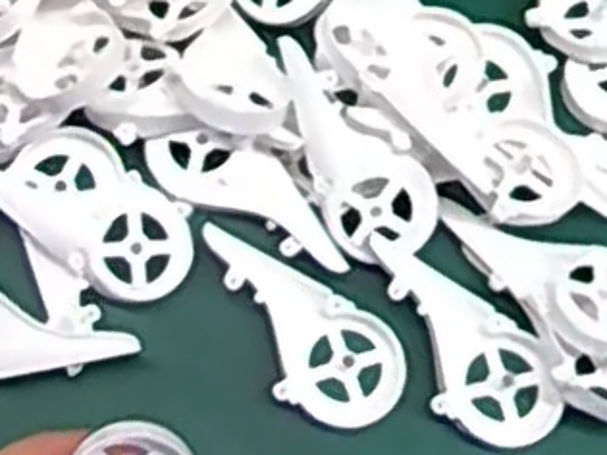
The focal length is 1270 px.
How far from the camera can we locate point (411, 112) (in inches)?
19.90

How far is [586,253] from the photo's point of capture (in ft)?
1.673

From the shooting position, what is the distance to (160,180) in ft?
1.649

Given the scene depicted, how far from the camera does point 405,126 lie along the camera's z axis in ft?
1.613

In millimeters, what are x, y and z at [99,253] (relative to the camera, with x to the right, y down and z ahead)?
(-78, 10, 481)

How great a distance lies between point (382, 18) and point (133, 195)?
0.125m

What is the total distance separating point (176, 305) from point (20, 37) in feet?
0.409

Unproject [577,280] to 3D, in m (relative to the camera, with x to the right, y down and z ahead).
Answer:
(0.104, 0.020, 0.500)

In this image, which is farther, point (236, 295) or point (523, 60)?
point (523, 60)

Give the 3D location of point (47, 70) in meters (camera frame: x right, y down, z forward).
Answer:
(-0.102, -0.062, 0.498)

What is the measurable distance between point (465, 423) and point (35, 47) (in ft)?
0.727

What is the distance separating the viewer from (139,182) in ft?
1.629

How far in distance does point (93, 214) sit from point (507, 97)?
182mm

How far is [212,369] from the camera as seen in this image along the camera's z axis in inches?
19.21

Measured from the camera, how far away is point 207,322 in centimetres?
49.0

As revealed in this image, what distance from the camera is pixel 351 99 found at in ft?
1.628

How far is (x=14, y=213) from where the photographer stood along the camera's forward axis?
1.586 ft

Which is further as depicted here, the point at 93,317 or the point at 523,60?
the point at 523,60

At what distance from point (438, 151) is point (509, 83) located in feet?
0.202

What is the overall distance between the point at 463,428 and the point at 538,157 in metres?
0.113
